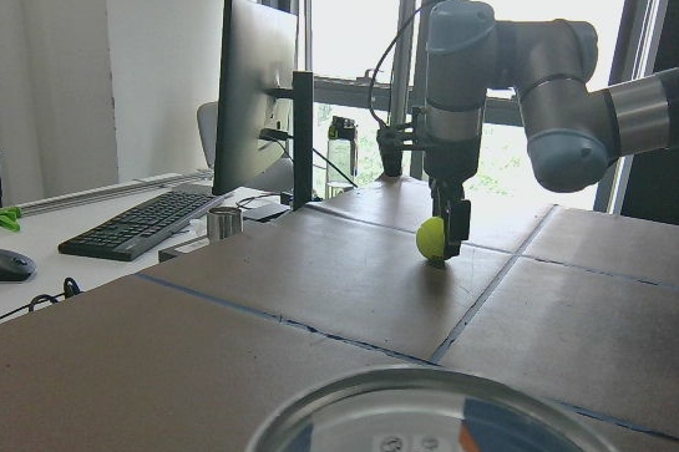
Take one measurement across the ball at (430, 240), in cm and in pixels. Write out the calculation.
Real size ≈ 6.0 cm
Edge pixels: (430, 218), (430, 259)
Size in pixels = 259 − 218 = 41 px
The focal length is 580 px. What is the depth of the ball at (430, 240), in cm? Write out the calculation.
Distance = focal length × real size ÷ size in pixels = 580 × 6.0 ÷ 41 = 84.9 cm
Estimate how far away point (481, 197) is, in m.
1.268
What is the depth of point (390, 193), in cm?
124.0
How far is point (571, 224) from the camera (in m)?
1.110
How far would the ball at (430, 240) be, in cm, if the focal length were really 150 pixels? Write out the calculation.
Distance = focal length × real size ÷ size in pixels = 150 × 6.0 ÷ 41 = 22.0 cm
